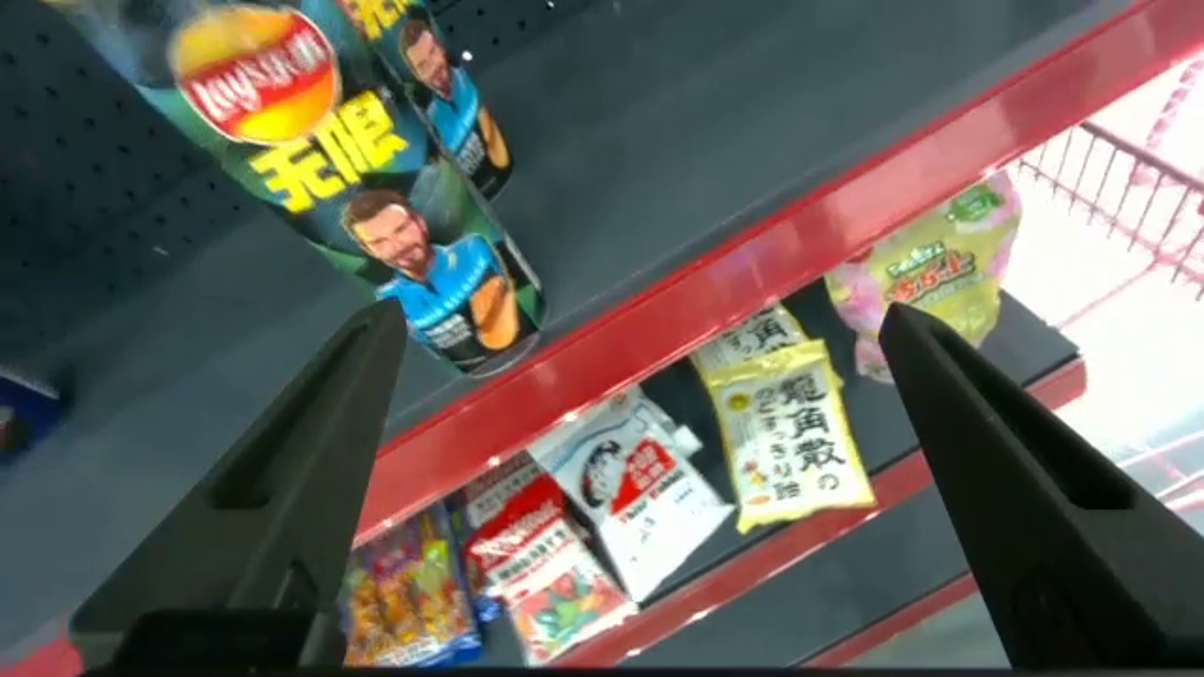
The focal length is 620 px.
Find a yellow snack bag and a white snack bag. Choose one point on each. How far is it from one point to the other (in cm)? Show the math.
Yellow snack bag: pixel (796, 469), depth ~ 62.2 cm
White snack bag: pixel (616, 463), depth ~ 67.2 cm
Gap across the image ~ 17.9 cm
Depth gap = 67.2 - 62.2 = 5.0 cm
Distance = sqrt(gap across the image**2 + depth gap**2) = sqrt(17.9**2 + 5.0**2) = 18.6 cm
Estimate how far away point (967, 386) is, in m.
0.096
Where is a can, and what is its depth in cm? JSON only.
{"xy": [266, 76], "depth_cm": 18.0}
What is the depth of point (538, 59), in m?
0.464
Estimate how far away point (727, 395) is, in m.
0.695
